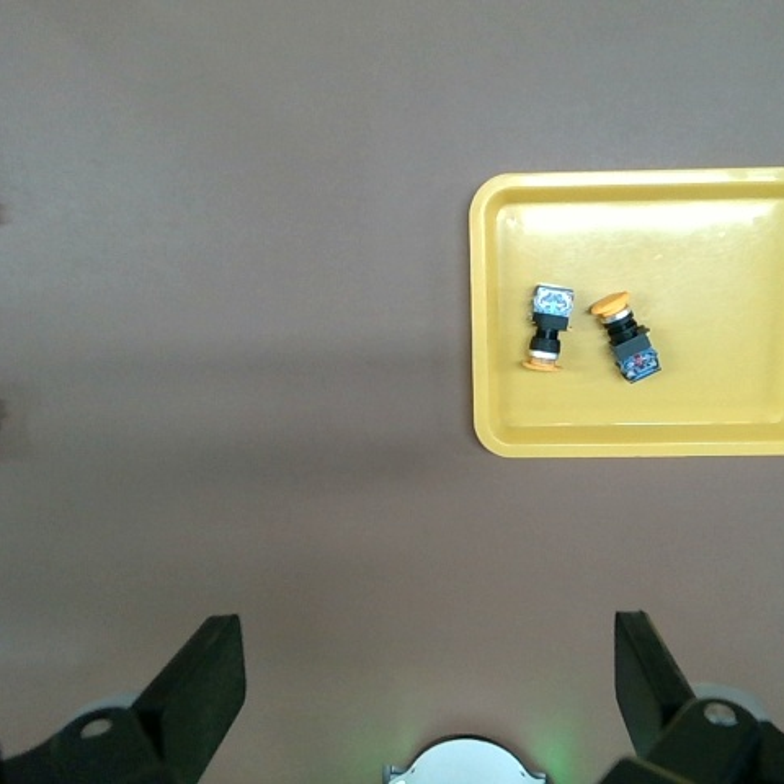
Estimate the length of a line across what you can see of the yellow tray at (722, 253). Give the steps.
Real size ~ 26.3 cm
Edges: (656, 172), (660, 454)
Size in pixels = sqrt((660 - 656)**2 + (454 - 172)**2) = 282 px
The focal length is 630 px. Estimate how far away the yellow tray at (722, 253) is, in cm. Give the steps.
Distance from the camera = focal length * real size / size in pixels = 630 * 26.3 / 282 = 58.8 cm
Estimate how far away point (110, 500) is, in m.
0.674
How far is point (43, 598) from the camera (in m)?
0.703
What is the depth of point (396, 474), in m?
0.655
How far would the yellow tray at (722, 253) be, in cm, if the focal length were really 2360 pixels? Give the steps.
Distance from the camera = focal length * real size / size in pixels = 2360 * 26.3 / 282 = 220.1 cm
